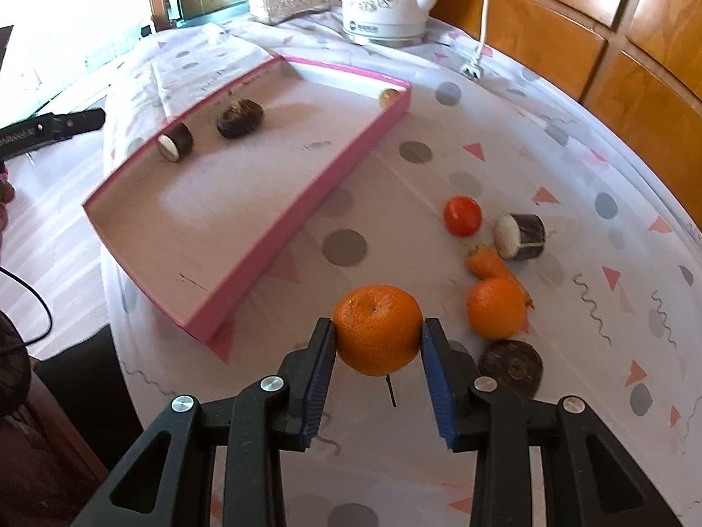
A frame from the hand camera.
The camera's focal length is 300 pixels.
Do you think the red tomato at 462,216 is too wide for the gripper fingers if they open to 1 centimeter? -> yep
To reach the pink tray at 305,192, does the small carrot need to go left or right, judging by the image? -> left
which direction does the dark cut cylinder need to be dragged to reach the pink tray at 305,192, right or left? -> left
